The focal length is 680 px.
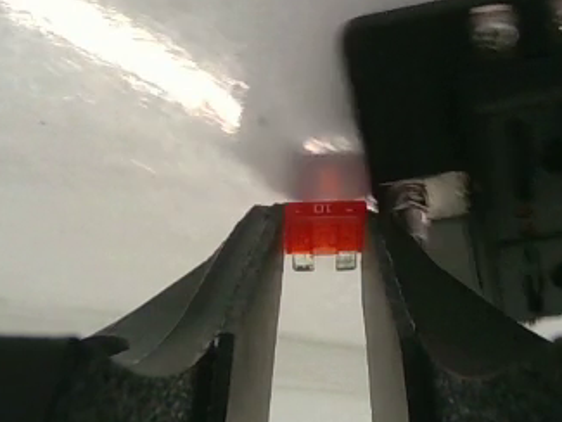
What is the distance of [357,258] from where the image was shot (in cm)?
15.2

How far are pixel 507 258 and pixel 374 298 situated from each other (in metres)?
0.03

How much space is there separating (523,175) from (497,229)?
0.01m

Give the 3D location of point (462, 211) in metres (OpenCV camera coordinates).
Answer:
(0.040, 0.000, 0.147)

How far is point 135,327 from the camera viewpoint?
8.5 centimetres

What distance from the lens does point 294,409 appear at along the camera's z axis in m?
0.20

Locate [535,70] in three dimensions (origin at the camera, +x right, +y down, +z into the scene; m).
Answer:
(0.046, -0.025, 0.118)

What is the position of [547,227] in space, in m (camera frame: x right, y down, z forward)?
(0.053, 0.003, 0.133)

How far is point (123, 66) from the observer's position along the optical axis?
0.14 meters

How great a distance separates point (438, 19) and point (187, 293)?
69 millimetres

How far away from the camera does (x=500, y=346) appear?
0.07 metres

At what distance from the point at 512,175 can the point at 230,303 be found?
0.207ft

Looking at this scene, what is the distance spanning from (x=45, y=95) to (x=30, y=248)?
0.147ft

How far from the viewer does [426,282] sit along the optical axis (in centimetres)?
9.8

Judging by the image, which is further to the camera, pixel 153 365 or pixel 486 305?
pixel 486 305

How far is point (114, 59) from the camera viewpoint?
0.14 meters

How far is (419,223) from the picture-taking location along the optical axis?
0.15 meters

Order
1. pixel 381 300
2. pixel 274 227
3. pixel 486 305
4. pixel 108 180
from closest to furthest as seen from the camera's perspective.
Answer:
pixel 486 305
pixel 381 300
pixel 274 227
pixel 108 180

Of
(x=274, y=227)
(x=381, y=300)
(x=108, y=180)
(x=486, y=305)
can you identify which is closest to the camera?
(x=486, y=305)

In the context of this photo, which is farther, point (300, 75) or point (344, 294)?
point (344, 294)

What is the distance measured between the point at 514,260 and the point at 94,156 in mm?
95

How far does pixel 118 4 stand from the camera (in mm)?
135

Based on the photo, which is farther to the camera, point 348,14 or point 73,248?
point 73,248
